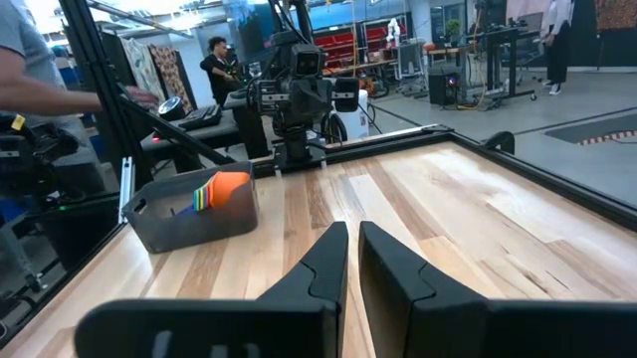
Prompt: Find the depth of the table seen at (299, 229). Use cm. Return JSON.
Response: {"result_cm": 50.4}

Prompt: So how far away from us is pixel (453, 246) in this picture, in cm? Return JSON.
Response: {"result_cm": 40.0}

Prompt: Find the depth of pixel (462, 267). Use cm. Return JSON.
Response: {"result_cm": 36.4}

Prompt: How far does the camera sit from pixel (504, 65), in cm? Return JSON.
Response: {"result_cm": 446.4}

Prompt: Looking at this photo, what's the depth of pixel (221, 136), in cm? Return JSON.
Response: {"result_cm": 123.2}

